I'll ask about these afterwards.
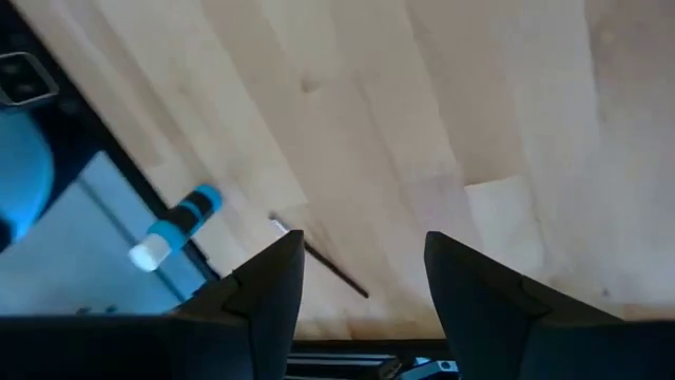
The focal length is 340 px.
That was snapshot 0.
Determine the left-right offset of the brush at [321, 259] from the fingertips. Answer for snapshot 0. It comes to 27 millimeters to the left.
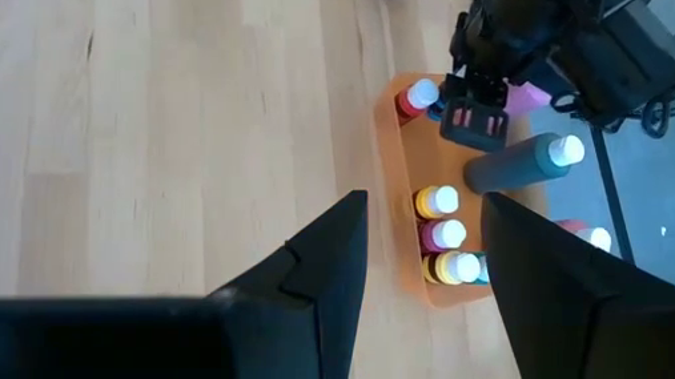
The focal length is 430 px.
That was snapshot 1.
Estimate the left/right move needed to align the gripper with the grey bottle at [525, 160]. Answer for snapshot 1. Roughly 134 millimeters to the right for the grey bottle at [525, 160].
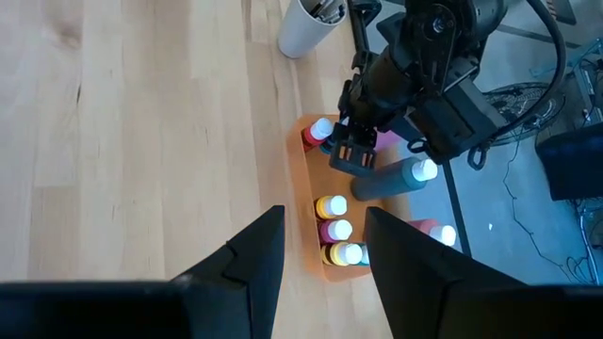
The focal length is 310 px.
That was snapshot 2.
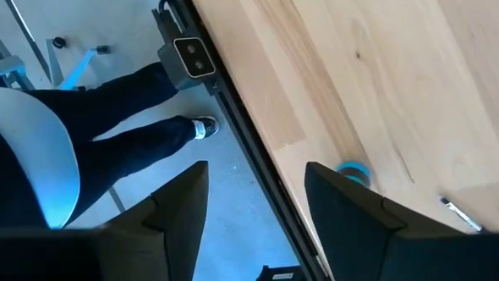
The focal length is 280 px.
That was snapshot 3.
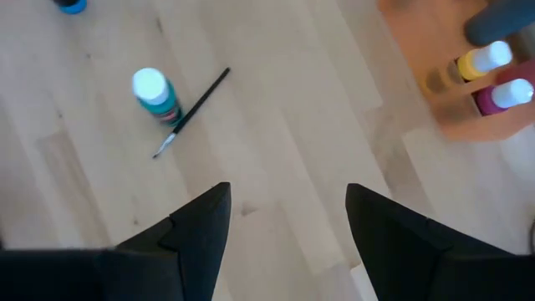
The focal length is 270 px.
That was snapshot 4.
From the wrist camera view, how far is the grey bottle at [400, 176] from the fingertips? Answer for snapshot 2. Looks like 363 millimeters.
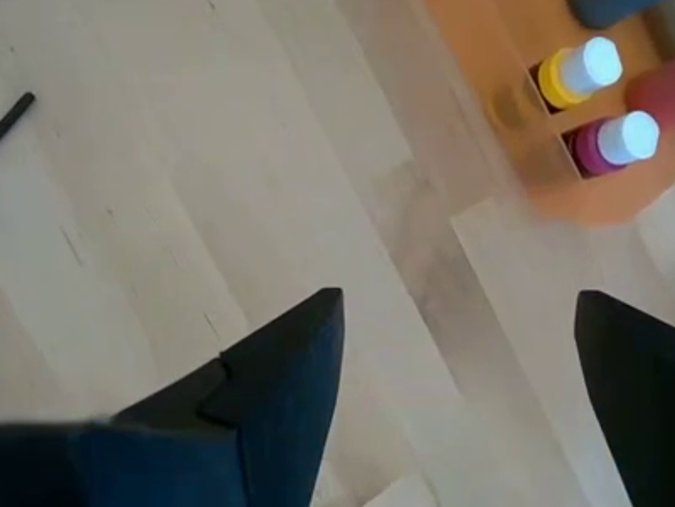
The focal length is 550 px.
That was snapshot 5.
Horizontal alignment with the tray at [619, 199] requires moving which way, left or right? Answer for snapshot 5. right
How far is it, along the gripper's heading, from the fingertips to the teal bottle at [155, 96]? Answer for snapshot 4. Something like 130 millimeters.
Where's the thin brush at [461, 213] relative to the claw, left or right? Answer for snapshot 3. Hmm, right.
